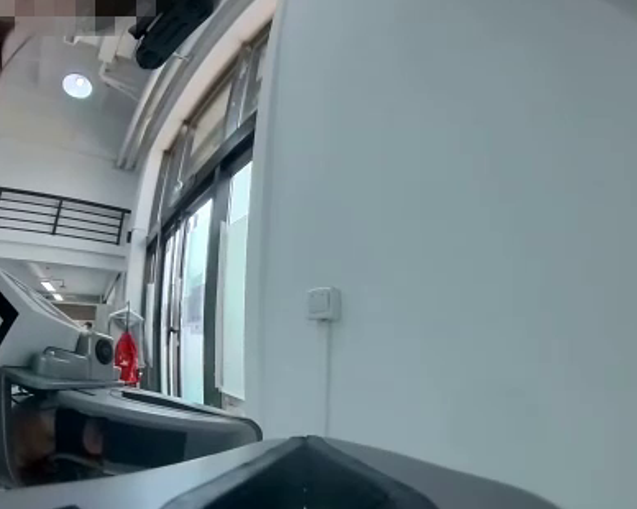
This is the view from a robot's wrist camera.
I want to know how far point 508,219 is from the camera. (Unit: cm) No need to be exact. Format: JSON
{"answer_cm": 44}
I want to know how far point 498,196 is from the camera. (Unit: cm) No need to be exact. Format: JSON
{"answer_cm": 46}
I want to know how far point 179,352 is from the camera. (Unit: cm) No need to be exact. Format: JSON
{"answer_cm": 213}
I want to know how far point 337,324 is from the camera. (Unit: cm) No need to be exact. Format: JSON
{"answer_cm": 64}
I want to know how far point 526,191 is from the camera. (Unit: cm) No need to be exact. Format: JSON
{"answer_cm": 42}
